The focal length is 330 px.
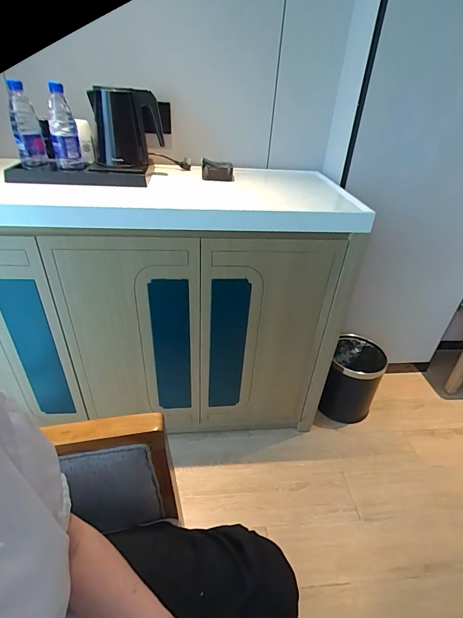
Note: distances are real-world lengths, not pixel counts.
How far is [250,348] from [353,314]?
754 mm

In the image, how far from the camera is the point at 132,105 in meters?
0.82

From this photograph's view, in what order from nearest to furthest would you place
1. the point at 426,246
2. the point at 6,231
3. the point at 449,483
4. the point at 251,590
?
the point at 251,590 < the point at 6,231 < the point at 449,483 < the point at 426,246

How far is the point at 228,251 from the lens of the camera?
0.79 m

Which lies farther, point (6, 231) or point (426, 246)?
point (426, 246)

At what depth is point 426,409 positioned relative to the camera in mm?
1373

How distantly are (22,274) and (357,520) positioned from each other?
1153mm

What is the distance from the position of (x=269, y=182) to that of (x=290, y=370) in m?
0.60

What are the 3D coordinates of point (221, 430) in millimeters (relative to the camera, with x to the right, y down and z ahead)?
(-37, 444, 1202)

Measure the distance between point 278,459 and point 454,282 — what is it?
1025 mm

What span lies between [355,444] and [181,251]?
97.4 centimetres

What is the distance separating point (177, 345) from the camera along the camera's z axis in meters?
0.96

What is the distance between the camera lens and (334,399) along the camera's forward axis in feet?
4.01

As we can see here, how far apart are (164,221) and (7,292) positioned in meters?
0.42

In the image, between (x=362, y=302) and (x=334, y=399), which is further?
(x=362, y=302)

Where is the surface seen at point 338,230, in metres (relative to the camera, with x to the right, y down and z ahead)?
(0.258, -0.188, 0.793)

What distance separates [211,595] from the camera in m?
0.46

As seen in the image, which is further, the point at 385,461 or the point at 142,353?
the point at 385,461

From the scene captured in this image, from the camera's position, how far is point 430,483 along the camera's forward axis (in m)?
1.10

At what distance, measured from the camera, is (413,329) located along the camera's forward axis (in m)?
1.47

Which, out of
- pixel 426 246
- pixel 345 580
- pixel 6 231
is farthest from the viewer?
pixel 426 246

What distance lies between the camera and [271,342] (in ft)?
3.22

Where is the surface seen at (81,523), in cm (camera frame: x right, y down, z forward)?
(-18.5, 26.4, 40.4)
